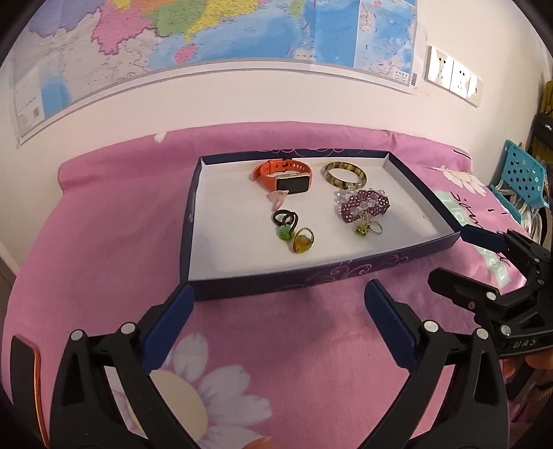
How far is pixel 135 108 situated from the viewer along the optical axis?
10.40 inches

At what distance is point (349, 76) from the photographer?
292 millimetres

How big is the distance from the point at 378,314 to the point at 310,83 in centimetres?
34.8

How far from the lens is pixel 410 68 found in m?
0.276

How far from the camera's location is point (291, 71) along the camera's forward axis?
0.920ft

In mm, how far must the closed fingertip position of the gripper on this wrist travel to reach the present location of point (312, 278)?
38

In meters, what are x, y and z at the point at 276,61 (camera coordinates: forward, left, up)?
(0.265, 0.003, 0.254)

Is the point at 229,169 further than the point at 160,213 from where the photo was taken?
Yes

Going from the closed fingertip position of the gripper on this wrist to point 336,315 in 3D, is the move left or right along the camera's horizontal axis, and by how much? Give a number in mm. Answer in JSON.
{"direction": "right", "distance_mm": 46}

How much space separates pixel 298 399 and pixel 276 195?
0.653 feet

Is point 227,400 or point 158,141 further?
point 158,141

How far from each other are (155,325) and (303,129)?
35.0 centimetres

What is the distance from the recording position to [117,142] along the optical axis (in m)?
0.293

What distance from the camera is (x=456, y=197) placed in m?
0.280

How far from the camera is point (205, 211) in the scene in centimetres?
22.4

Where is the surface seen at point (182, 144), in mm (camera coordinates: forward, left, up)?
(309, 159, 130)

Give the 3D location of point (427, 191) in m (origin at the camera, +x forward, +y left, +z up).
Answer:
(0.242, -0.207, 0.044)

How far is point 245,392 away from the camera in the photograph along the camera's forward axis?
0.105 m

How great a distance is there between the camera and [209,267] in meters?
0.175

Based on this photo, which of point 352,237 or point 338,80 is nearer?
point 352,237

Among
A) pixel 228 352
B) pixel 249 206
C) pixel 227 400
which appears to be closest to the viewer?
pixel 227 400

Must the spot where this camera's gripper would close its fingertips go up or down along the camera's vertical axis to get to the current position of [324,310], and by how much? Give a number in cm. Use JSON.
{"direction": "down", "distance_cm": 3.3}

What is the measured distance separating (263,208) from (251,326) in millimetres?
129

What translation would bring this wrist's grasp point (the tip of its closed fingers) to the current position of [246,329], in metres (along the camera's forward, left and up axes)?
(0.009, 0.023, -0.043)

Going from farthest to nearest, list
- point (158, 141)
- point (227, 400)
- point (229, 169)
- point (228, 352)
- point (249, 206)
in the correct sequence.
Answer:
1. point (158, 141)
2. point (229, 169)
3. point (249, 206)
4. point (228, 352)
5. point (227, 400)

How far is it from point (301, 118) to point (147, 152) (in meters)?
0.275

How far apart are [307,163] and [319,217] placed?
104 mm
